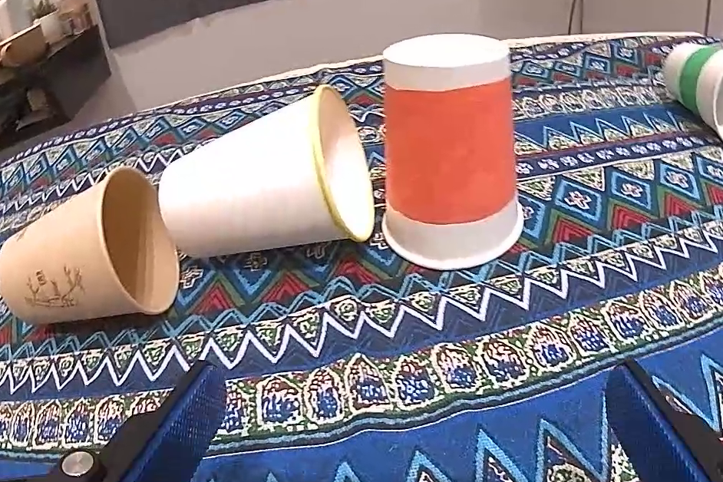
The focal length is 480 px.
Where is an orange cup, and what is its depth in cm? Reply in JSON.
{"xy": [450, 151], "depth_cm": 19.0}
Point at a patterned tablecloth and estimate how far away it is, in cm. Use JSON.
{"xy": [415, 408], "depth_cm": 15.8}
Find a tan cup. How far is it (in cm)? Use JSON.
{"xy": [89, 251], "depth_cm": 16.1}
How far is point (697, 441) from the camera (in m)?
0.072
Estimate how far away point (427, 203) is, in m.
0.203
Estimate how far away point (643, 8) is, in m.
0.935
